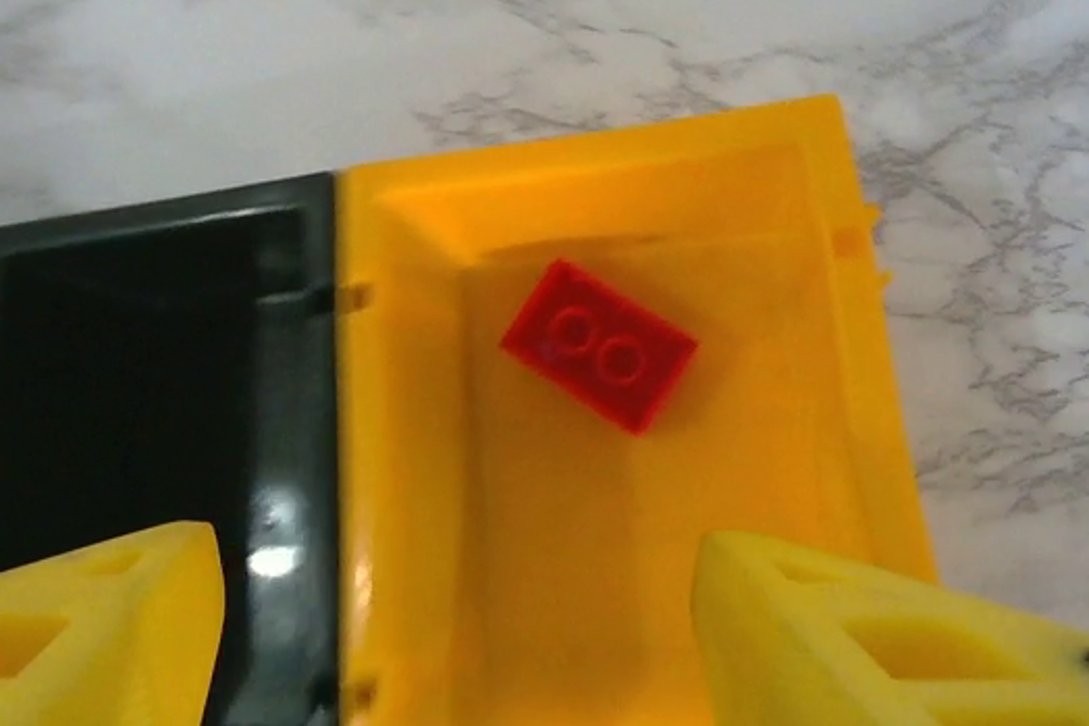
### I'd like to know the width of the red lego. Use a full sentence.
The breadth of the red lego is about 0.031m.

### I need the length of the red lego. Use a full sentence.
A ruler laid along the red lego would read about 0.047m.

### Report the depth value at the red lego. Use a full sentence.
The range from the camera to the red lego is 0.237m.

